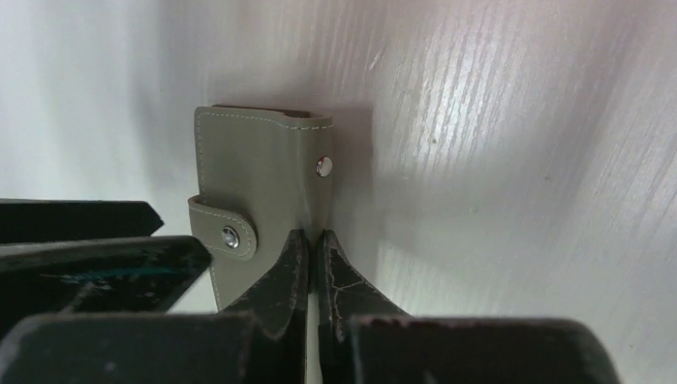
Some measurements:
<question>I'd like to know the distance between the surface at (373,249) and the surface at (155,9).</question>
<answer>~14.2 cm</answer>
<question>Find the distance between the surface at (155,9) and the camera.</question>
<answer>~18.2 cm</answer>
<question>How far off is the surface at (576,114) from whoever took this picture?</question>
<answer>~11.4 cm</answer>
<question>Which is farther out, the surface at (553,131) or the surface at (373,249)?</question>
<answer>The surface at (373,249)</answer>
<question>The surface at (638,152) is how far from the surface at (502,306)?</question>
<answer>~6.1 cm</answer>
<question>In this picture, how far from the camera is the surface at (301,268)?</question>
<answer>~10.6 cm</answer>
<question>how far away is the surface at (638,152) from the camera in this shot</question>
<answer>~10.9 cm</answer>
